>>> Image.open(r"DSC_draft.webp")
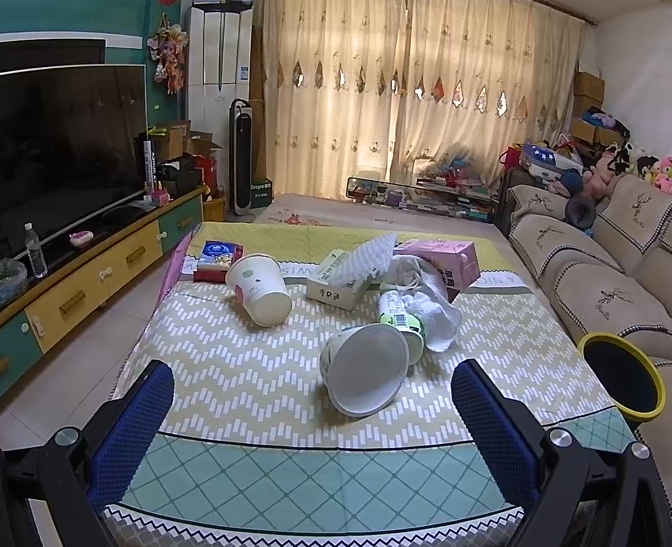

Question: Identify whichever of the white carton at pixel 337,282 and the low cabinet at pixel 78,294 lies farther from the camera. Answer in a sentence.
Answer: The low cabinet is further away.

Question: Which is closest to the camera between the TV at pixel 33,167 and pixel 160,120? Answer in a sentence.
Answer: The TV at pixel 33,167 is closest.

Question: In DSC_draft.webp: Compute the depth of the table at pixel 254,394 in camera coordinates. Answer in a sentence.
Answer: It's roughly 0.332 m from the lens.

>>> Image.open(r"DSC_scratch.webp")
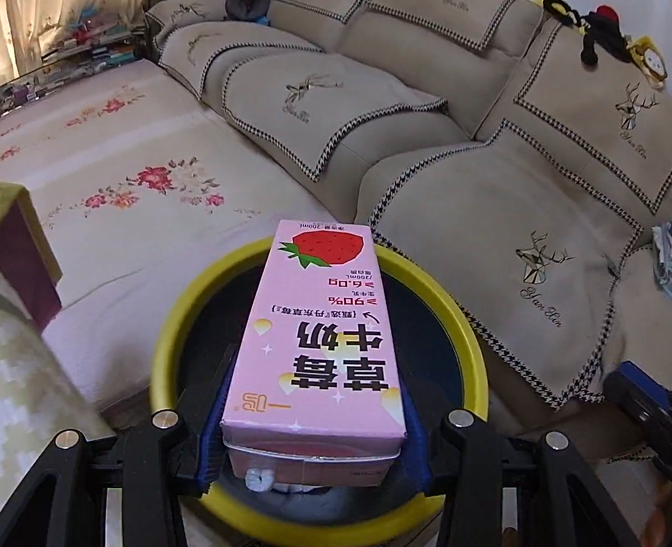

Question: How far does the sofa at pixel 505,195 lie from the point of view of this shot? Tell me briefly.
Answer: Somewhere near 0.744 m.

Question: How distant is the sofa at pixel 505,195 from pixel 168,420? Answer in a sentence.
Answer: I'd say 0.843 m.

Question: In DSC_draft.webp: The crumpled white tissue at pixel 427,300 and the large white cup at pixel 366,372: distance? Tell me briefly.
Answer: Around 0.125 m.

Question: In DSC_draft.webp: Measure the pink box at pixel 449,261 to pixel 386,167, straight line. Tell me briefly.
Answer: Around 2.809 m, point to point.

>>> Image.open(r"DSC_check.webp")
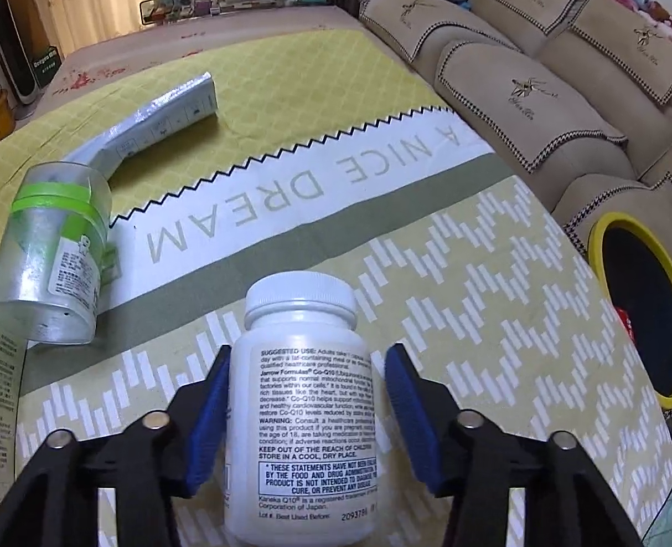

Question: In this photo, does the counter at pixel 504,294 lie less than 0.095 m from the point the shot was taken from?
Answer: nope

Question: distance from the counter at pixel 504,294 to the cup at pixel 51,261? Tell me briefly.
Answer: Estimated: 0.204 m.

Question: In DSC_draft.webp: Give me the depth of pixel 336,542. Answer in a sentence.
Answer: Pixel 336,542 sits about 0.206 m away.

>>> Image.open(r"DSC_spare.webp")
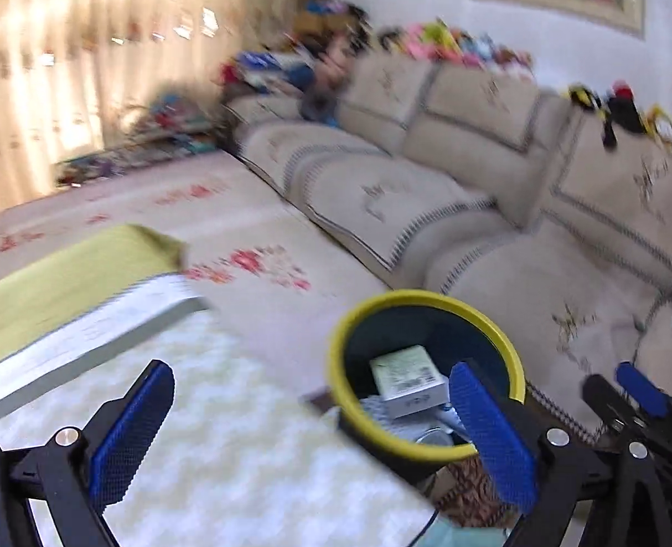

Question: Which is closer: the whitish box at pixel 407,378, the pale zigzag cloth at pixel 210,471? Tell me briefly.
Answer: Should be the pale zigzag cloth.

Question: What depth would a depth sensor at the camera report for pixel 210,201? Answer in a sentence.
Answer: The depth is 1.646 m.

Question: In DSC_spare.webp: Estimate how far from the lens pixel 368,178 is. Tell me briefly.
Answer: Somewhere near 1.260 m.

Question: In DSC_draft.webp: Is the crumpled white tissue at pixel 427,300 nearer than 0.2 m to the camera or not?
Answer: nope

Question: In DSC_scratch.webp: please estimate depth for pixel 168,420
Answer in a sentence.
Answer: Its depth is about 0.070 m.

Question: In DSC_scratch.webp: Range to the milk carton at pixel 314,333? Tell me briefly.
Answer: 0.106 m from the camera.

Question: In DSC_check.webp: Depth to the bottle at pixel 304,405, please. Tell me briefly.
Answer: Approximately 0.085 m.

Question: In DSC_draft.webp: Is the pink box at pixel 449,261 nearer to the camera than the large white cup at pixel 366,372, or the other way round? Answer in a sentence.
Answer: The large white cup is nearer.

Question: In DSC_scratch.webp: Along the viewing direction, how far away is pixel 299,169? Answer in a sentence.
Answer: The camera is 0.963 m from pixel 299,169.

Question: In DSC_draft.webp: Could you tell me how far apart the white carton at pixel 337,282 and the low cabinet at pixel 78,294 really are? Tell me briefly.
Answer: approx 1.408 m

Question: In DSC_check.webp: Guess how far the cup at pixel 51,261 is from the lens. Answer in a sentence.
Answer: I'd say 0.092 m.

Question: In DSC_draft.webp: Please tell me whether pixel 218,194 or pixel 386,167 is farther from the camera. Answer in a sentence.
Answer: I'd go with pixel 386,167.

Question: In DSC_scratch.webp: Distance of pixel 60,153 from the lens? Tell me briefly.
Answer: About 0.971 m.

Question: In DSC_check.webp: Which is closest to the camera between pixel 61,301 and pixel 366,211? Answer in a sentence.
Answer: Pixel 61,301 is nearer.

